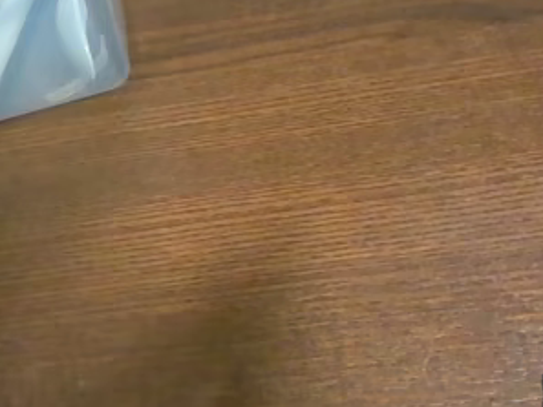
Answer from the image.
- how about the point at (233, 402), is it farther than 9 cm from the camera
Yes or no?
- Yes
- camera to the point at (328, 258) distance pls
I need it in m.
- About 0.206 m from the camera.
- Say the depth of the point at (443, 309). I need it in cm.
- 19.6 cm, roughly.
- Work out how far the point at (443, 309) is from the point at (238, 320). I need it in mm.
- Roughly 66 mm.
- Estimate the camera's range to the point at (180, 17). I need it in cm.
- That's 26.5 cm.
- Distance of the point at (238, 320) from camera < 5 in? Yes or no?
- No
